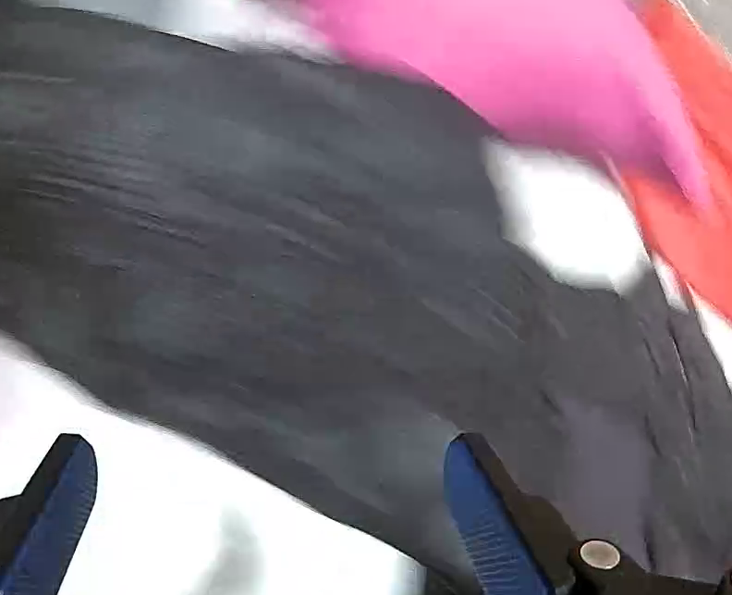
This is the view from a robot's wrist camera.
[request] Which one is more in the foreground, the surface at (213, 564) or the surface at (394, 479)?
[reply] The surface at (213, 564).
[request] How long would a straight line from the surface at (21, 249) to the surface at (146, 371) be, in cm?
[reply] Roughly 6.6 cm.
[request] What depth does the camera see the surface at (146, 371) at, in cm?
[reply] Roughly 18.2 cm.
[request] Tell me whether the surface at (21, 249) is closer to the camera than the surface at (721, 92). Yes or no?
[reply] Yes.
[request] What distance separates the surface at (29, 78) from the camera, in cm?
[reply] Roughly 19.3 cm.
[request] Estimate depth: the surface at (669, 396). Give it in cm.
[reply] Roughly 36.8 cm.
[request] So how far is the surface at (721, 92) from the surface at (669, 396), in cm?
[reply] Roughly 56.7 cm.
